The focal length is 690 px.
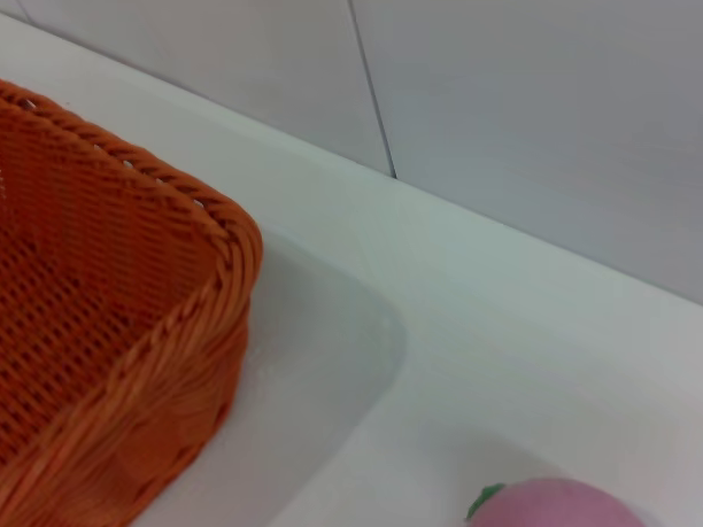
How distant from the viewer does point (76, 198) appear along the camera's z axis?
1.089 feet

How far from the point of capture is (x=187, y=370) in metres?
0.231

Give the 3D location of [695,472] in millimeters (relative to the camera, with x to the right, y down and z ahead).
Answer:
(119, 72, 241)

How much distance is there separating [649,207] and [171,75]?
1.087 feet

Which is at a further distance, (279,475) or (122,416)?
(279,475)

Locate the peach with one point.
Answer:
(558, 511)

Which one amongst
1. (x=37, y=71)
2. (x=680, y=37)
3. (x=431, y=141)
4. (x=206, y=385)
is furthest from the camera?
(x=37, y=71)

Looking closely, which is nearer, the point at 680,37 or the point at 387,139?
the point at 680,37

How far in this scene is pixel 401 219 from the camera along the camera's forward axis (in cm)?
35.3

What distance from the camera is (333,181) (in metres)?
0.383

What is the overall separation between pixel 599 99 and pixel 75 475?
0.686 feet

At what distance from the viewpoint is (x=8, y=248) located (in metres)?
0.400

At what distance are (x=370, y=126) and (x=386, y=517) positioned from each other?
188 mm

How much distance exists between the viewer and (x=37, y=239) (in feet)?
1.280

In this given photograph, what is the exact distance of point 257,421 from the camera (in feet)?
0.970

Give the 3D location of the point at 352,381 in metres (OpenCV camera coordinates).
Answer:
(0.000, 0.051, 0.297)

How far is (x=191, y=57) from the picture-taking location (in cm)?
43.4

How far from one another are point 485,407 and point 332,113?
17.5 centimetres
